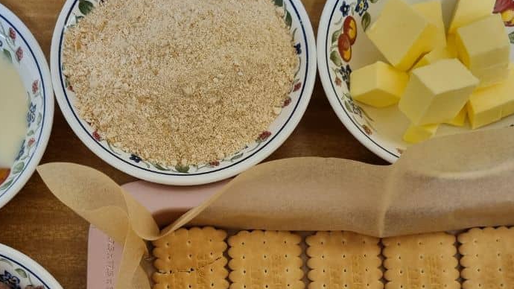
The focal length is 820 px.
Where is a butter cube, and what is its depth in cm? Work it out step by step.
Pixel: (436, 91)
Opposite edges: (404, 113), (469, 71)
Size in pixels = √((469 − 404)² + (113 − 71)²) = 77 px
True size ≈ 3.7 cm
Depth = focal length × true size / size in pixels = 820 × 3.7 / 77 = 39.4 cm
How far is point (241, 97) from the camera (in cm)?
39.3
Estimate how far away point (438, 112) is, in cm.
39.0
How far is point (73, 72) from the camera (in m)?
0.396
